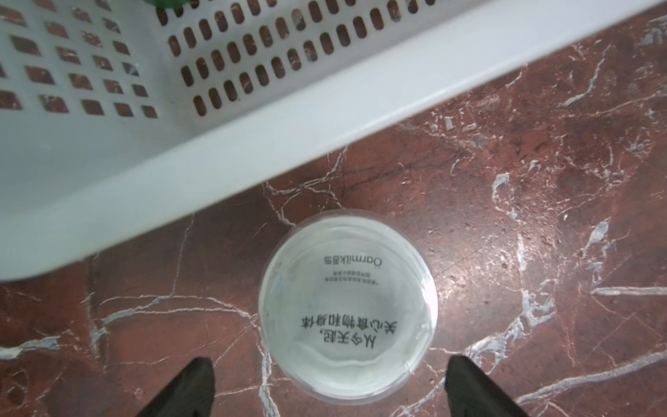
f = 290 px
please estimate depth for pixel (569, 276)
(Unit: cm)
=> 17.4 cm.
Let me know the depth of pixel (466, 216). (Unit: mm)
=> 171 mm.
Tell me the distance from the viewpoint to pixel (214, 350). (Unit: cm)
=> 18.3 cm.
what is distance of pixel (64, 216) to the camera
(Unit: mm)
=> 67 mm.
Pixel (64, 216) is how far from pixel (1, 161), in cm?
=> 4.4 cm.
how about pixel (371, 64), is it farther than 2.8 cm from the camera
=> Yes.
